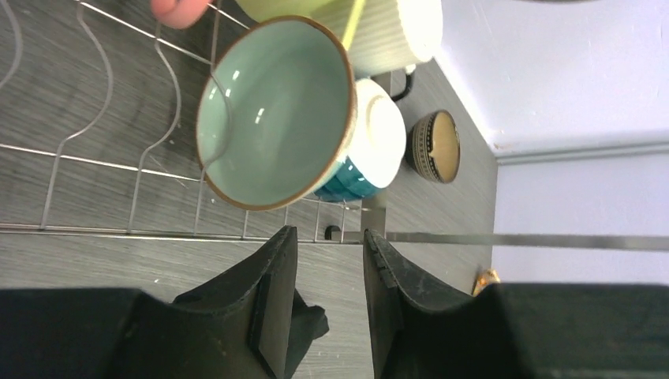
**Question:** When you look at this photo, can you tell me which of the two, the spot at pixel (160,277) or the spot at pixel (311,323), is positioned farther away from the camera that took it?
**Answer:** spot at pixel (311,323)

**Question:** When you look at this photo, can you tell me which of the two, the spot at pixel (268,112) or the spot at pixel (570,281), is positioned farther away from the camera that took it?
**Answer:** spot at pixel (570,281)

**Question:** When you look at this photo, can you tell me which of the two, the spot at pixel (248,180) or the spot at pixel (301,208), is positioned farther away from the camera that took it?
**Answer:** spot at pixel (301,208)

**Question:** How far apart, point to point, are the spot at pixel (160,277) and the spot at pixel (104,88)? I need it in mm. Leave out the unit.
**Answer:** 134

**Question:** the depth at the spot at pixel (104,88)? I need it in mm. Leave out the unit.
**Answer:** 220

